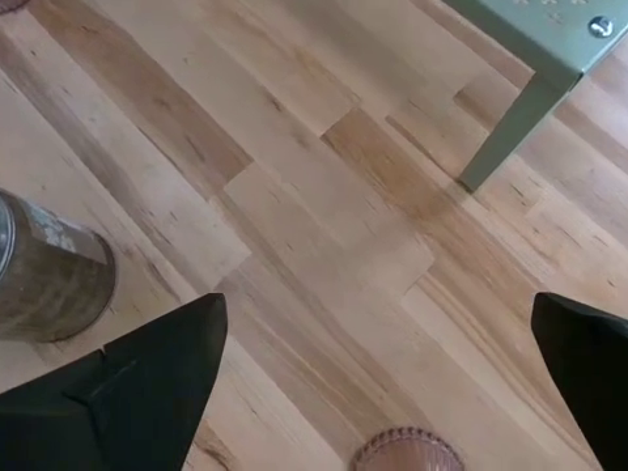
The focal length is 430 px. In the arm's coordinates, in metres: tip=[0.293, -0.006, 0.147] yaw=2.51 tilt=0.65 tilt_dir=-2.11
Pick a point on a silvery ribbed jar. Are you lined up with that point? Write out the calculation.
Silvery ribbed jar: at (1, 267)
Where the gripper would land if it went straight down: (382, 340)
Error right in the picture ≈ -0.171 m
Error up in the picture ≈ 0.026 m
Picture right, in the arm's axes = (cos(yaw), sin(yaw)) = (cos(2.51), sin(2.51)) = (-0.807, 0.590)
Picture up, in the arm's axes = (-sin(yaw), cos(yaw)) = (-0.590, -0.807)
Move = error right × picture right + error up × picture up = -0.171 × (-0.807, 0.590) + 0.026 × (-0.590, -0.807) = (0.123, -0.122) m
New position = tip + move = (0.293, -0.006) + (0.123, -0.122) = (0.416, -0.128) m
Distance to move = √(0.123² + (-0.122)²) = 0.173 m
Lined up (within 0.02 m)? 0.173 ≥ 0.02, so no
